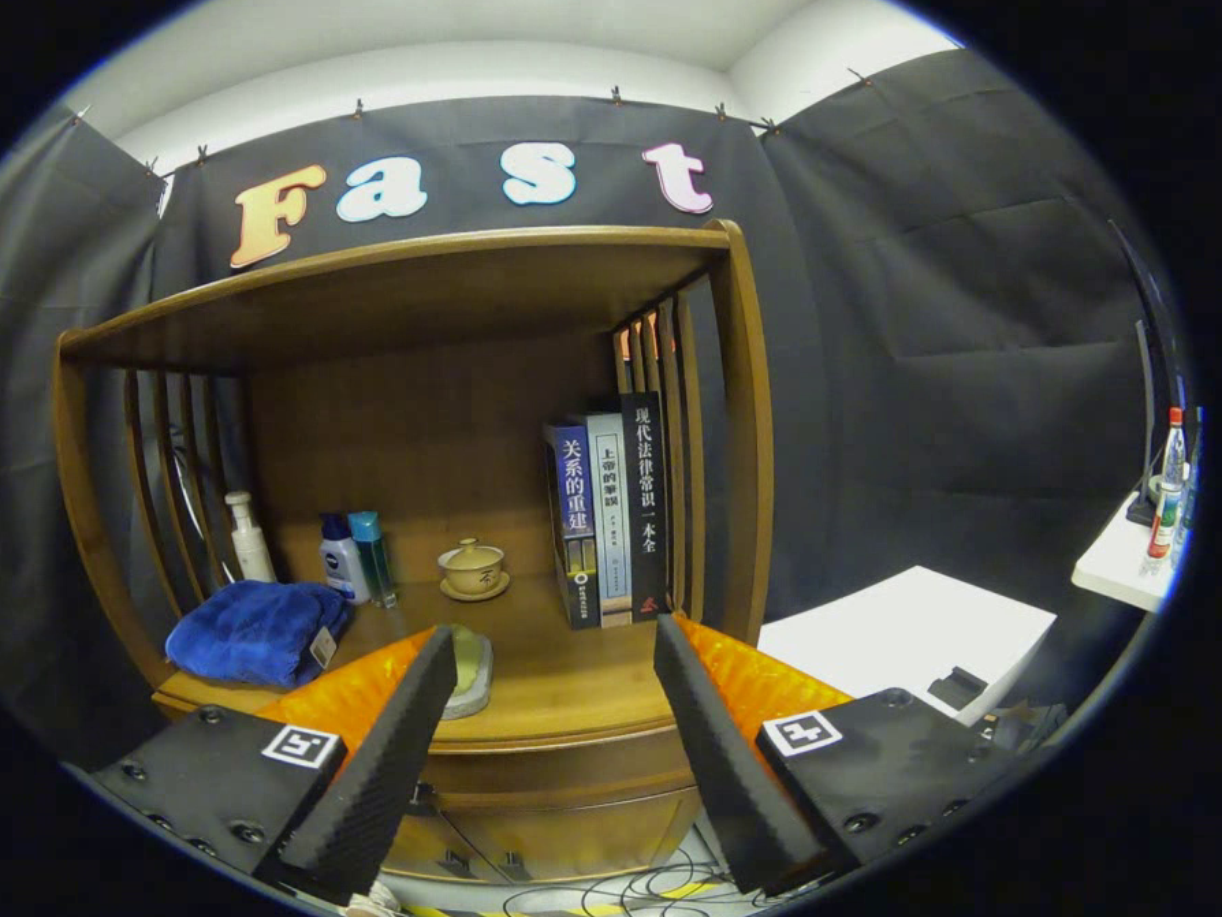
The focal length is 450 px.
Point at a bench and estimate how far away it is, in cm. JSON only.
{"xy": [565, 701], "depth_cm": 33.4}
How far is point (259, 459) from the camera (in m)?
0.607
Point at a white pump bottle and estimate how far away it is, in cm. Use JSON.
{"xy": [249, 539], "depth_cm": 50.3}
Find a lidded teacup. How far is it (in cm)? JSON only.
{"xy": [472, 569], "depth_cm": 54.9}
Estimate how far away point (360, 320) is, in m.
0.406
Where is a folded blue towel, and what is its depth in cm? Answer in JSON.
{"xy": [260, 633], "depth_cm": 35.2}
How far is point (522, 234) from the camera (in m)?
0.264
